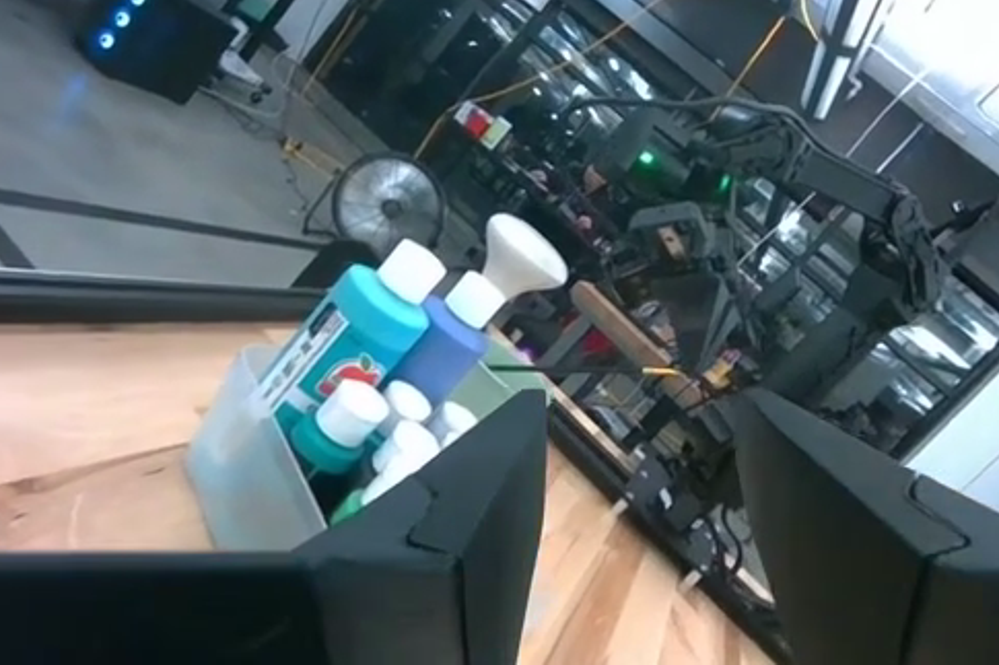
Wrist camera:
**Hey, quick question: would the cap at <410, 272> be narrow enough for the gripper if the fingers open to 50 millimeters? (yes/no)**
Yes.

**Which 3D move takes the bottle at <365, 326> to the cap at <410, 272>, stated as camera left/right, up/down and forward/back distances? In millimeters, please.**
Right 19 millimeters, up 26 millimeters and forward 11 millimeters.

